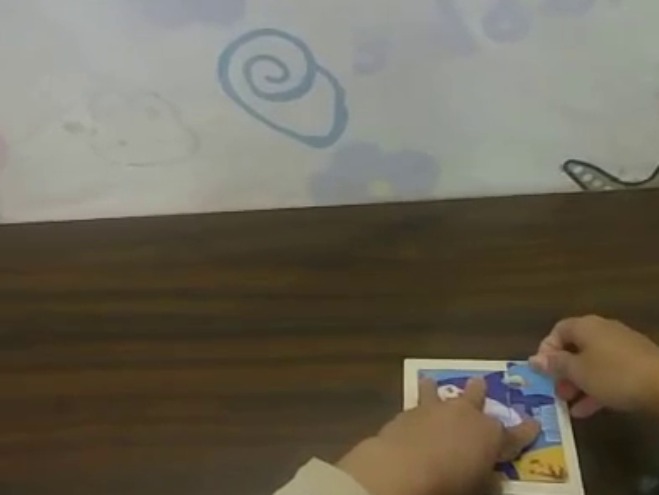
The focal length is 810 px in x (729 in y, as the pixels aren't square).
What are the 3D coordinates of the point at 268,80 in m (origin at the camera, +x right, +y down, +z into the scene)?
(-0.052, -0.154, 0.655)

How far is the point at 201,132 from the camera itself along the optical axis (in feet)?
2.277

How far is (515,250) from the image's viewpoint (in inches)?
27.90

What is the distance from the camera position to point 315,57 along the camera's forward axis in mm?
632

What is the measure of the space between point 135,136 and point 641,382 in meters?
0.456

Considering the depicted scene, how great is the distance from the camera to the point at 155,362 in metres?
0.617

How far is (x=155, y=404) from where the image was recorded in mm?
585

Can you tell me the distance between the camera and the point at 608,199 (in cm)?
76.6

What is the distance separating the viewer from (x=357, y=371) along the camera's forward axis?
603 millimetres

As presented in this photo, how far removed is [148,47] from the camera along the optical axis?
2.065 feet

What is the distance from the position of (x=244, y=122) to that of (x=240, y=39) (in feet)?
0.291

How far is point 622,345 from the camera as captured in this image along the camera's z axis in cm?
50.6

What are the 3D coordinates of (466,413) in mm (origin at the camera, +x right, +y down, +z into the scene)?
(78, 106, 485)

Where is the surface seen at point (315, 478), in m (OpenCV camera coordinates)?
(-0.008, 0.124, 0.406)
